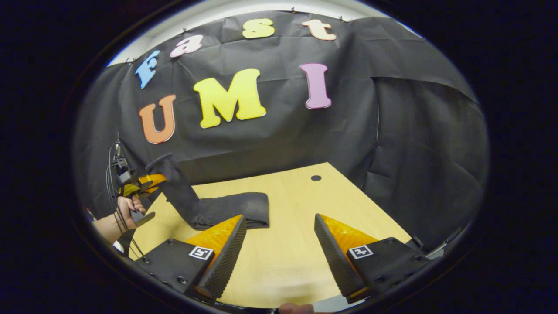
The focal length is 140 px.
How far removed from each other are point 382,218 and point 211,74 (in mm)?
1064

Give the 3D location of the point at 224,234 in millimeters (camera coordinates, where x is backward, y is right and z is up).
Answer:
(-100, -48, -73)

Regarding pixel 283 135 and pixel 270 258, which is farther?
pixel 283 135

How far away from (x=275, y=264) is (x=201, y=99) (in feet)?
2.840

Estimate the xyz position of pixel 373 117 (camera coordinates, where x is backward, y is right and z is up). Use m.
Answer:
(-0.750, 0.628, 0.327)

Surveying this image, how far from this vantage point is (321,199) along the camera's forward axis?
534 mm

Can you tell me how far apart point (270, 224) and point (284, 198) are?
162 mm

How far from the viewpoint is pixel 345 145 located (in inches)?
32.04

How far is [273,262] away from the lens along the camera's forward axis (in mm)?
295

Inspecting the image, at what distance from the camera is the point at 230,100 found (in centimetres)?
62.5

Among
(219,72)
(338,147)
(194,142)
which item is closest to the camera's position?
(219,72)

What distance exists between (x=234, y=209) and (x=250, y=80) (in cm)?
68.1

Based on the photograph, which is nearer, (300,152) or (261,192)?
(261,192)

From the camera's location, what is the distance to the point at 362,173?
36.37 inches

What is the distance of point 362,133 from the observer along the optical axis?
0.781 meters

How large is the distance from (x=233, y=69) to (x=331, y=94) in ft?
1.857

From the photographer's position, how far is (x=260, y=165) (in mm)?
792

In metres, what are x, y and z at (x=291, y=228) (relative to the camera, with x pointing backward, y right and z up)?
(-0.418, 0.038, -0.255)

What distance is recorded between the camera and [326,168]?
30.92 inches

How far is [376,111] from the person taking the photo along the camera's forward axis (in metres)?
0.732

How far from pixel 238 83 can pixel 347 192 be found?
0.790 meters

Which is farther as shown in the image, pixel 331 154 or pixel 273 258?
pixel 331 154

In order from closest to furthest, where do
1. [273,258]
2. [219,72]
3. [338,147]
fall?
1. [273,258]
2. [219,72]
3. [338,147]
